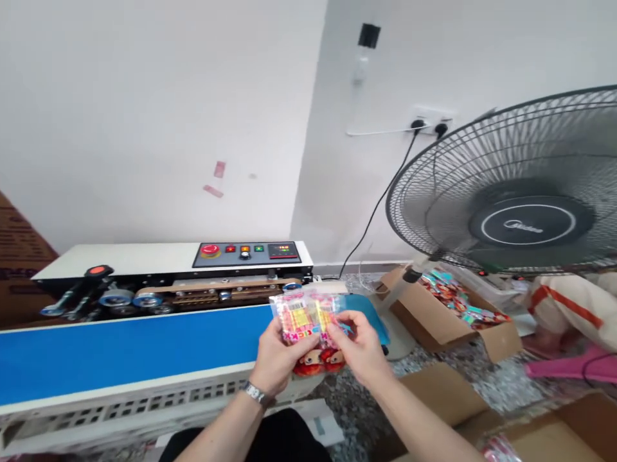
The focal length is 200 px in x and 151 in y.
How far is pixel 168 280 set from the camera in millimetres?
447

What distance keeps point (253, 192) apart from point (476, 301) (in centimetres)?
109.4

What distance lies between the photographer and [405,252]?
107.7 cm

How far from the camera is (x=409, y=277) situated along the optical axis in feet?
2.335

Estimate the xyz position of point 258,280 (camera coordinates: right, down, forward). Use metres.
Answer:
(-0.117, 0.155, 0.474)

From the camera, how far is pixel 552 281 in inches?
32.08

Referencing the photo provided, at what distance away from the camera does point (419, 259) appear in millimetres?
641

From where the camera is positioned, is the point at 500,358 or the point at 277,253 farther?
the point at 500,358

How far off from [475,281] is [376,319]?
0.809 metres

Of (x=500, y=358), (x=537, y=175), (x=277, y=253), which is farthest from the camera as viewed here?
(x=500, y=358)

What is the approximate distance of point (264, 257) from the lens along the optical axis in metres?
0.512

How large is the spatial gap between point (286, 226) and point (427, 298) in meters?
0.603

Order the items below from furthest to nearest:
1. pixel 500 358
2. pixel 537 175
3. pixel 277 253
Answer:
pixel 500 358, pixel 277 253, pixel 537 175

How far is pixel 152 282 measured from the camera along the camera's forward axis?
17.31 inches

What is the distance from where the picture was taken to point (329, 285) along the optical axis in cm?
54.0

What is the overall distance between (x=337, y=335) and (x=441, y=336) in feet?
2.055

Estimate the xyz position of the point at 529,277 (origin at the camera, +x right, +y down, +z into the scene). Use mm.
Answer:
(1018, 285, 950)

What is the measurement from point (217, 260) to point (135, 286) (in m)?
0.174

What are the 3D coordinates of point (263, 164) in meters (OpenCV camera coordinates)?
(-0.105, -0.206, 0.466)

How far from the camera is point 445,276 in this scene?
95.7 cm

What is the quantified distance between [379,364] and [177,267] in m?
0.449

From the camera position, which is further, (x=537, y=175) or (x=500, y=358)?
(x=500, y=358)
